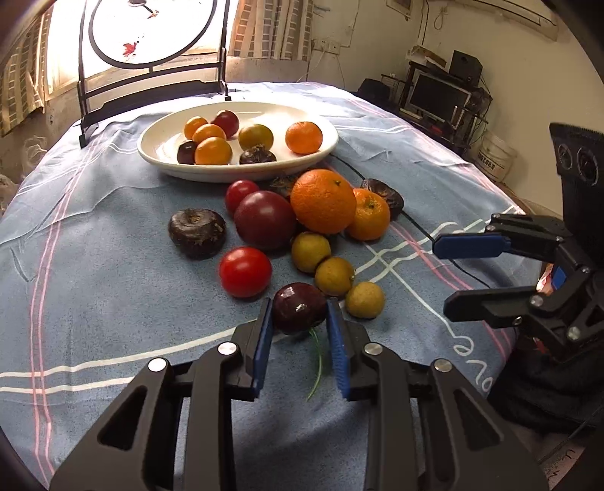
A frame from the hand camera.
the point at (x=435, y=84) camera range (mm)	1068
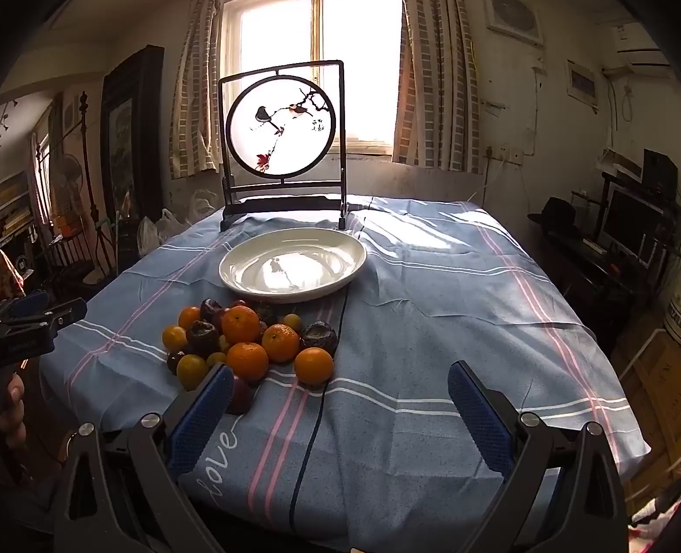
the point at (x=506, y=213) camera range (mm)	1215
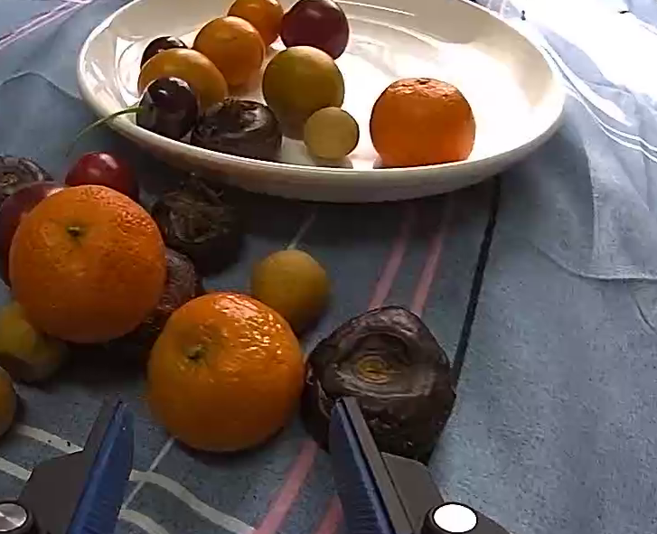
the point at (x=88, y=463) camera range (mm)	89
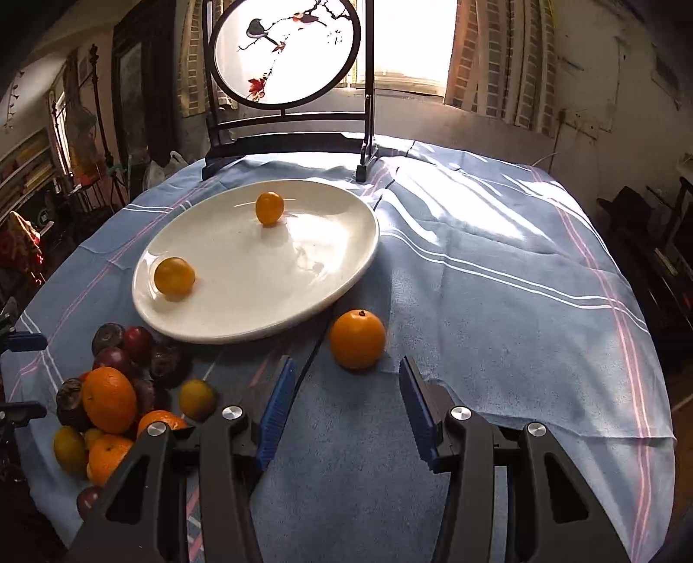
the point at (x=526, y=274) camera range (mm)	246
